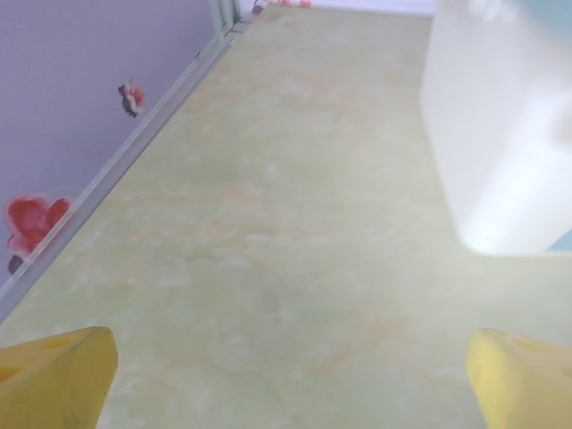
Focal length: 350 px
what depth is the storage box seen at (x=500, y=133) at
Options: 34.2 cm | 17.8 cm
17.8 cm
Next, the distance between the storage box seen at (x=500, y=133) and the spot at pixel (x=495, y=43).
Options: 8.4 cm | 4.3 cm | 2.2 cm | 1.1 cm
4.3 cm
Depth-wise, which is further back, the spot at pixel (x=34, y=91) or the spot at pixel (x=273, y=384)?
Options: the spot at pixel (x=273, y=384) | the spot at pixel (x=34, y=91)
the spot at pixel (x=34, y=91)
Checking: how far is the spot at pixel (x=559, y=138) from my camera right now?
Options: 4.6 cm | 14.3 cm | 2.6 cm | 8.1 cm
14.3 cm
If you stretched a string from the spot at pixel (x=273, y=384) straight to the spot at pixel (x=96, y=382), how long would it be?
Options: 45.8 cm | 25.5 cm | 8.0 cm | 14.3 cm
14.3 cm
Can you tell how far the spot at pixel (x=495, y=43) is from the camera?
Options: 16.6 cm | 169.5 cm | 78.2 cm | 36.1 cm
16.6 cm
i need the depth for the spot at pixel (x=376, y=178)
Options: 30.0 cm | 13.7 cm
30.0 cm
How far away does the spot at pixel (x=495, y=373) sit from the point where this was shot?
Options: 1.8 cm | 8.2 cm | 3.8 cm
8.2 cm
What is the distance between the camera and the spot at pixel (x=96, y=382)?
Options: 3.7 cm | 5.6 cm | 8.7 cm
8.7 cm
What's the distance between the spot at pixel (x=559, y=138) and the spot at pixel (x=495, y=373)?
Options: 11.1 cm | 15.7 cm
11.1 cm
